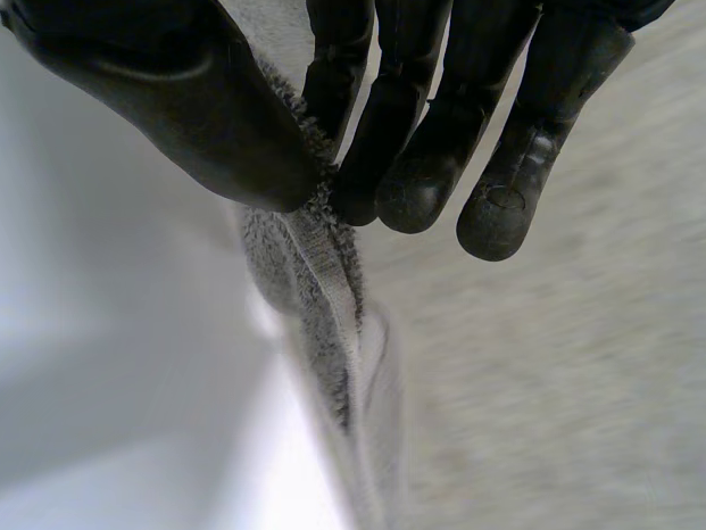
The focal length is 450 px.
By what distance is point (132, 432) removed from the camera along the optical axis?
40.1 cm

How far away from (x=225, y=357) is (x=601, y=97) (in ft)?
1.829

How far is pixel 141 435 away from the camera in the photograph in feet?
1.336

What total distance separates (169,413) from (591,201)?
0.527 meters

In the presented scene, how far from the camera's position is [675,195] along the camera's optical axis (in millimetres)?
513

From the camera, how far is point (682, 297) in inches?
19.81

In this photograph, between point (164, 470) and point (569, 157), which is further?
point (569, 157)

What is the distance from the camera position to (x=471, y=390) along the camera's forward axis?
1.839 ft

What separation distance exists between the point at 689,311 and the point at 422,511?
39.3 cm

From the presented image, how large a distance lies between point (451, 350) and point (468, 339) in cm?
2.6

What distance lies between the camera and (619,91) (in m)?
0.539

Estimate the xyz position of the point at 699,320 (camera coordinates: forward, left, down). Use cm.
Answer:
(49.6, -38.5, 6.1)

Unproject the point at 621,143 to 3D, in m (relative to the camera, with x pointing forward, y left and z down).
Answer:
(0.534, -0.322, -0.146)

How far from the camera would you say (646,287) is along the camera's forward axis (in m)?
0.514

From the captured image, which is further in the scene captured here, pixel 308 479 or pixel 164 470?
pixel 308 479

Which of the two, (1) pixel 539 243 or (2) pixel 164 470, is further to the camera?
(1) pixel 539 243

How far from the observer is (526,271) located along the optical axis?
553 mm
